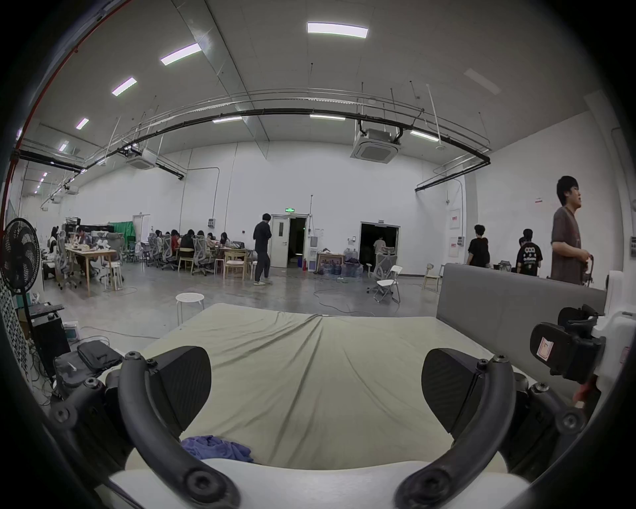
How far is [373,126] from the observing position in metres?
5.108

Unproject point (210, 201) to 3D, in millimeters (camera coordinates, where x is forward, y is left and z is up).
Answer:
(7012, 4613, 2307)

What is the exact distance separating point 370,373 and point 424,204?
828.7 cm

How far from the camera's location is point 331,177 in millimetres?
7097

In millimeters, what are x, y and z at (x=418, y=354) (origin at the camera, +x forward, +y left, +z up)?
(890, -578, -568)

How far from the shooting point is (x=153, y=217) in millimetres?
6885

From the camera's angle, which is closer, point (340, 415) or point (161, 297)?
point (340, 415)

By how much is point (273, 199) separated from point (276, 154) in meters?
1.977

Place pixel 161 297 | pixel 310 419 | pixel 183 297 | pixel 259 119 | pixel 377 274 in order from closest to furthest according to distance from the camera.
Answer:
pixel 310 419
pixel 183 297
pixel 161 297
pixel 377 274
pixel 259 119

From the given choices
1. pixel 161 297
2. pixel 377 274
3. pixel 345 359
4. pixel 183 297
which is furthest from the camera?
pixel 377 274

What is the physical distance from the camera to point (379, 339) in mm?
1095

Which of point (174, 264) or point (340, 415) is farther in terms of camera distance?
point (174, 264)

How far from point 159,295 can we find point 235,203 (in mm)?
5335

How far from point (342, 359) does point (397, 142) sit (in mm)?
4244

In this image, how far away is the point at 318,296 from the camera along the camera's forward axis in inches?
152.39

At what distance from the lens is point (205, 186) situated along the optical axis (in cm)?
696.2

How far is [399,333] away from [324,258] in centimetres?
571.4

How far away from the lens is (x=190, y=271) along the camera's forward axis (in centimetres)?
459.3

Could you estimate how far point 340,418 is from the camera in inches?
19.01

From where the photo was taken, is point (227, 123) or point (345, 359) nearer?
point (345, 359)

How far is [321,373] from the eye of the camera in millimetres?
739

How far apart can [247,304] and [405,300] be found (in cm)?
335.8

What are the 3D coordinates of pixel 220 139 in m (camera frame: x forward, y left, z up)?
(6.435, 4.205, 5.036)
